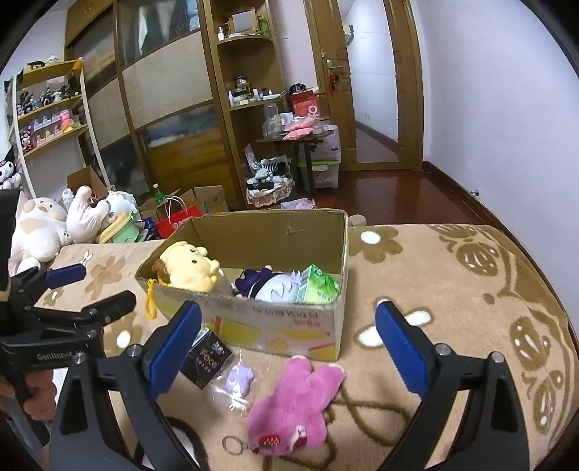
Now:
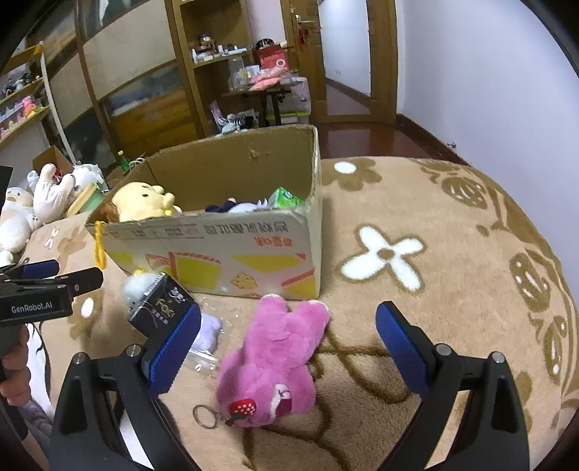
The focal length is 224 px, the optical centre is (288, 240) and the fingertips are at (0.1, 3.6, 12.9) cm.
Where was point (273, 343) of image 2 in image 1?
[298, 395]
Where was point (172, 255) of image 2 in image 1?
[219, 319]
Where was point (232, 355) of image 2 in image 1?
[263, 401]
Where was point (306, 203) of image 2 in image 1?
[334, 302]
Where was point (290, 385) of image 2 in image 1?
[307, 426]
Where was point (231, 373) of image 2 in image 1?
[262, 415]
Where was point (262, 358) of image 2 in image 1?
[288, 406]
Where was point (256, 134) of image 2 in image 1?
[293, 213]
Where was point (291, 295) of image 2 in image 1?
[315, 357]
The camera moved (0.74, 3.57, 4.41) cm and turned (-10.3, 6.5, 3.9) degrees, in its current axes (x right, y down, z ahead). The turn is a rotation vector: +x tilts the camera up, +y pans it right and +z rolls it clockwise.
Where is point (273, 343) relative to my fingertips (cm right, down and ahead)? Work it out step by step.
Same point in image 1: (298, 395)
Lens distortion: too large to triangulate
Estimated depth ≈ 14.1 cm
Right of the camera ≈ -1.0 cm
Down from the camera ≈ 7.0 cm
From the fingertips = (right, down, depth) - fingertips = (-1.0, 7.0, 14.1) - (0.1, 3.6, 12.9) = (-1.1, 3.4, 1.2) cm
Between the fingers? no
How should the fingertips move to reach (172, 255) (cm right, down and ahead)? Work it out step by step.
Same point in image 1: (219, 319)
Lens distortion: too large to triangulate
Estimated depth ≈ 17.4 cm
Right of the camera ≈ -10.0 cm
Down from the camera ≈ 1.2 cm
From the fingertips = (right, down, depth) - fingertips = (-10.0, 1.2, 17.4) - (0.1, 3.6, 12.9) = (-10.1, -2.4, 4.5) cm
Between the fingers? no
